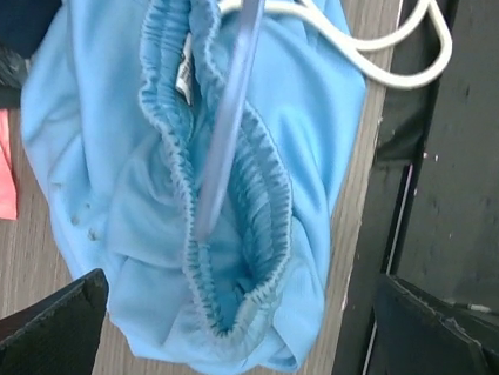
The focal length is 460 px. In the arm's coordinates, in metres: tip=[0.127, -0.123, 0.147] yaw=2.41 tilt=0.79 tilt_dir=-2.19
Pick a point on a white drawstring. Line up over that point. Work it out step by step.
White drawstring: at (350, 46)
Spot straight below the gripper: (263, 249)
Error right in the picture ≈ 0.045 m
Error up in the picture ≈ 0.107 m
Picture right, in the arm's axes = (cos(yaw), sin(yaw)) = (cos(2.41), sin(2.41)) = (-0.744, 0.668)
Picture up, in the arm's axes = (-sin(yaw), cos(yaw)) = (-0.668, -0.744)
Move = error right · picture right + error up · picture up = 0.045 · (-0.744, 0.668) + 0.107 · (-0.668, -0.744) = (-0.105, -0.050) m
New position = tip + move = (0.127, -0.123) + (-0.105, -0.050) = (0.022, -0.173) m
Length of the move = √((-0.105)² + (-0.050)²) = 0.116 m
Lined up before the move (within 0.02 m)? 0.116 ≥ 0.02, so no
